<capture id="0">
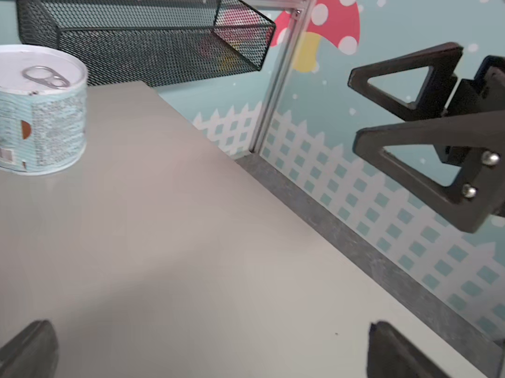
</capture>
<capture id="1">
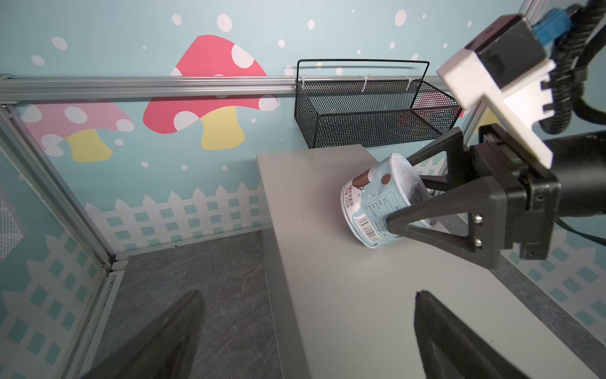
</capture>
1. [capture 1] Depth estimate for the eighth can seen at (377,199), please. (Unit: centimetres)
19.6
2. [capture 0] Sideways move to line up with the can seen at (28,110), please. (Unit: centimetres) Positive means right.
-11.3
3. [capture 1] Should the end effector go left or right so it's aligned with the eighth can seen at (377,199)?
right
